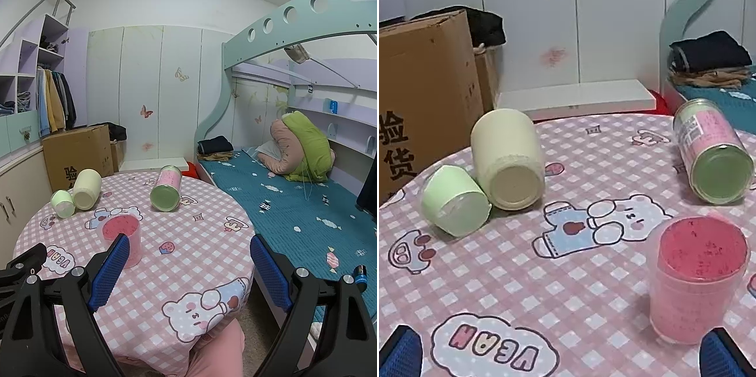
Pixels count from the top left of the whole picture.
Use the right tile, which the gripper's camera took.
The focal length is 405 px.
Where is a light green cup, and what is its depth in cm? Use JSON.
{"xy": [456, 209], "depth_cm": 36.8}
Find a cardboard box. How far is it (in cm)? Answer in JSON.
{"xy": [403, 116], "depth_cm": 107.5}
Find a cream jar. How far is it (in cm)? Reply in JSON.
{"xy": [506, 169], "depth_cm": 37.9}
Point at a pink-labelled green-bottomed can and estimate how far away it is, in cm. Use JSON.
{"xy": [712, 159], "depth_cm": 36.8}
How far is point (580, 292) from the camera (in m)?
0.319
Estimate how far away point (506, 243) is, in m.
0.376
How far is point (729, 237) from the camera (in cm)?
25.2
